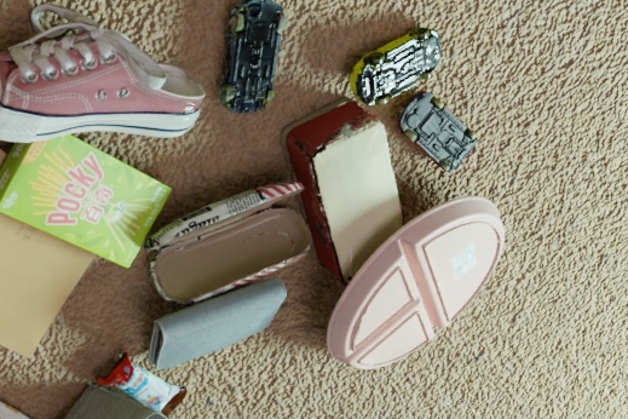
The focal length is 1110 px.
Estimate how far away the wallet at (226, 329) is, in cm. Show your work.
Endpoints: (149, 349), (286, 297)
Actual size ≈ 14.3 cm
Size in the image = √((286 − 149)² + (349 − 297)²) = 147 px
Distance = focal length × actual size / size in the image = 1110 × 14.3 / 147 = 108.0 cm
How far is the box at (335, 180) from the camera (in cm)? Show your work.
Endpoints: (304, 118), (350, 279)
Actual size ≈ 16.2 cm
Size in the image = √((350 − 304)² + (279 − 118)²) = 167 px
Distance = focal length × actual size / size in the image = 1110 × 16.2 / 167 = 107.7 cm
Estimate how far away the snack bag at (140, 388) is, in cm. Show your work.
Endpoints: (110, 367), (176, 406)
Actual size ≈ 7.7 cm
Size in the image = √((176 − 110)² + (406 − 367)²) = 77 px
Distance = focal length × actual size / size in the image = 1110 × 7.7 / 77 = 111.0 cm
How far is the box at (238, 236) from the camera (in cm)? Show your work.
Endpoints: (149, 274), (304, 219)
Actual size ≈ 15.4 cm
Size in the image = √((304 − 149)² + (274 − 219)²) = 164 px
Distance = focal length × actual size / size in the image = 1110 × 15.4 / 164 = 104.2 cm
